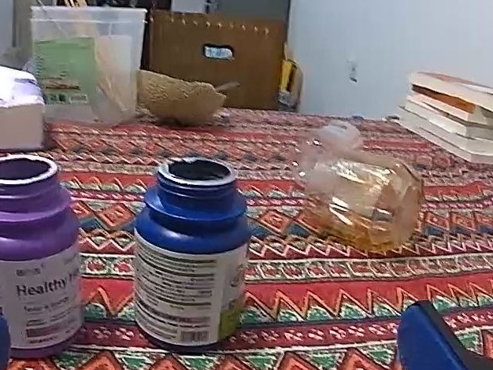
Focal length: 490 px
After an up-down flip of the picture, where would the purple bottle at pixel (19, 221) sit relative to the blue-lidded jar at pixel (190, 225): right or left?
left
Compared with the purple bottle at pixel (19, 221), which side edge of the frame is the blue-lidded jar farther from, left or right?
left
